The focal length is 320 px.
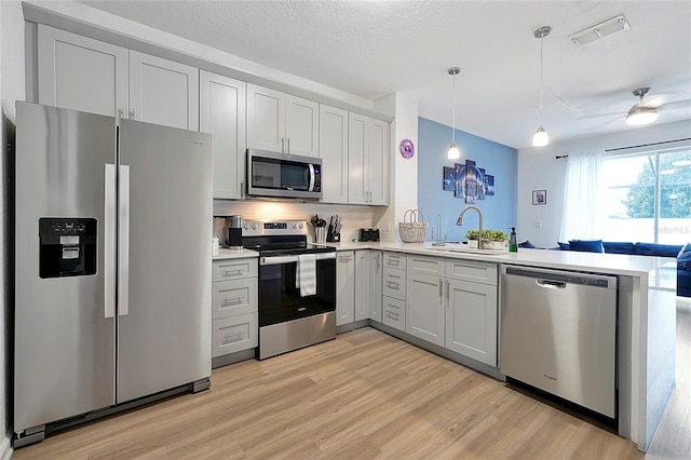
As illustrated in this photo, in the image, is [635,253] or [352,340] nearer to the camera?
[352,340]

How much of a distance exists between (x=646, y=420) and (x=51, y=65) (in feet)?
13.1

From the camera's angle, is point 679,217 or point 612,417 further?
point 679,217

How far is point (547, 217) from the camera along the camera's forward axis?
632cm

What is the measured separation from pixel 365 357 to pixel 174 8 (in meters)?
3.06

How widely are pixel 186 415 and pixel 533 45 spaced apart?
3.82 m

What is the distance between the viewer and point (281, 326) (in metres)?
2.73

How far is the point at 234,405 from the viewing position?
1.98 m

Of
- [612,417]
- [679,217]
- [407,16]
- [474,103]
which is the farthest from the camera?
[679,217]

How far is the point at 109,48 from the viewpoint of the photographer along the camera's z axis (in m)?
2.23

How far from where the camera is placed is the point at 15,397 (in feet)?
5.07

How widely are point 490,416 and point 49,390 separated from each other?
241 cm

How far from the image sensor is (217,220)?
2961mm

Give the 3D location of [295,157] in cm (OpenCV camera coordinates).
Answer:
(-49, -71, 310)

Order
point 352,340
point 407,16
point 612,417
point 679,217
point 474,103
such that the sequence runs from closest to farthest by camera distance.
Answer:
point 612,417 < point 407,16 < point 352,340 < point 474,103 < point 679,217

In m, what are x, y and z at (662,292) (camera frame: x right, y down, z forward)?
(1.87, 0.37, 1.87)

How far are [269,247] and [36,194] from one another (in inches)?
67.7

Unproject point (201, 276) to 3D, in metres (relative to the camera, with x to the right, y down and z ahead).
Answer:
(-0.95, 0.31, 2.09)

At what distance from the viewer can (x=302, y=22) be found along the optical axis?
2.45m

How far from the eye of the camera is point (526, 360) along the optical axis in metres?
2.10

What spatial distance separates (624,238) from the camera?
5477 millimetres

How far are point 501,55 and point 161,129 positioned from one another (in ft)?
9.55

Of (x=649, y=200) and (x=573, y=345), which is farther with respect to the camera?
(x=649, y=200)
